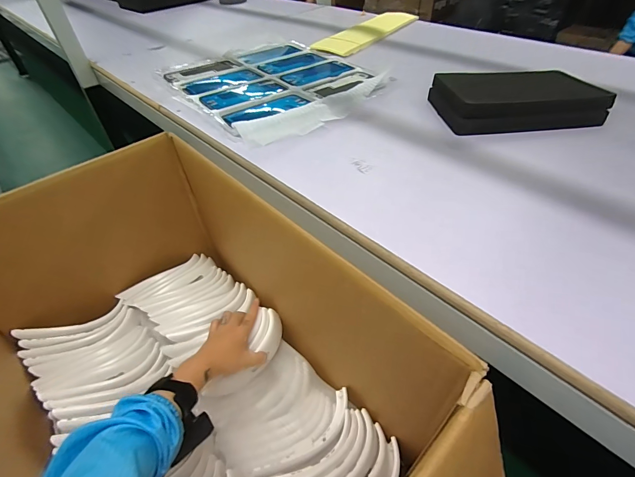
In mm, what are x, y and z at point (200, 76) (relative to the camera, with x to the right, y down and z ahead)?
(-263, -364, 745)

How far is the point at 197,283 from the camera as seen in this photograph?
0.712m

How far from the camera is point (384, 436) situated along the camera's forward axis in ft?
1.660

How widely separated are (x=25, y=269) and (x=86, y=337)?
159 millimetres

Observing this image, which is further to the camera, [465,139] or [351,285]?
[465,139]

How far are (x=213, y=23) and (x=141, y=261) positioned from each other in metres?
1.064

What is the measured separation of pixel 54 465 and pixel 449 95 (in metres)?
0.711

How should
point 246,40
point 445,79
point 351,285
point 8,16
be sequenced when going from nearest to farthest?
point 351,285, point 445,79, point 246,40, point 8,16

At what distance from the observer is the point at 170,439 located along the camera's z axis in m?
0.373

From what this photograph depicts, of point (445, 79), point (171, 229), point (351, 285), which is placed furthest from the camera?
point (171, 229)

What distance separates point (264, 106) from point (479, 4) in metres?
1.167

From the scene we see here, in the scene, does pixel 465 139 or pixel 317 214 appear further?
pixel 465 139

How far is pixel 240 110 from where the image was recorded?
596mm

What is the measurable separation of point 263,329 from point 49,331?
405 millimetres

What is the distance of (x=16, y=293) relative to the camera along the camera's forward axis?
1.899 feet

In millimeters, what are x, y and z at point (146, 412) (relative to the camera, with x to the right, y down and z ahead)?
(-192, 196, 372)

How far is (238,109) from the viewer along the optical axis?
0.600 metres

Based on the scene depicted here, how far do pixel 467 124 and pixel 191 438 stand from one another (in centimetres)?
60.7

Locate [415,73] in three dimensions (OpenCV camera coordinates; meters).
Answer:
(0.207, -0.349, 0.701)

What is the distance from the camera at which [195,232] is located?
752 millimetres

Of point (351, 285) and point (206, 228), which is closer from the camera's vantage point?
point (351, 285)

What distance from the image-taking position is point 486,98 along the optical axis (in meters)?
0.524

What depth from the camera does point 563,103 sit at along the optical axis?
0.515 meters
